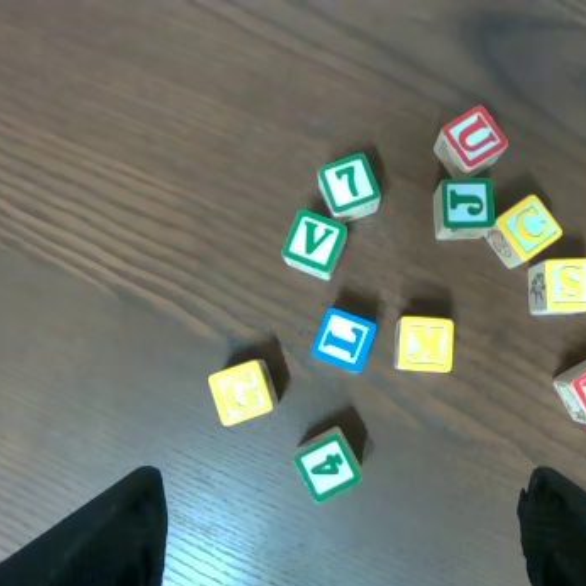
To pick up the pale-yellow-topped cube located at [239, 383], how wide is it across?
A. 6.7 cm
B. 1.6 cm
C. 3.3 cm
C
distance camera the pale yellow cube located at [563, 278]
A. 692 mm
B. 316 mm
B
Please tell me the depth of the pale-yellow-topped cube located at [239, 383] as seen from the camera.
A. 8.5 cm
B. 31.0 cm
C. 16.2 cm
B
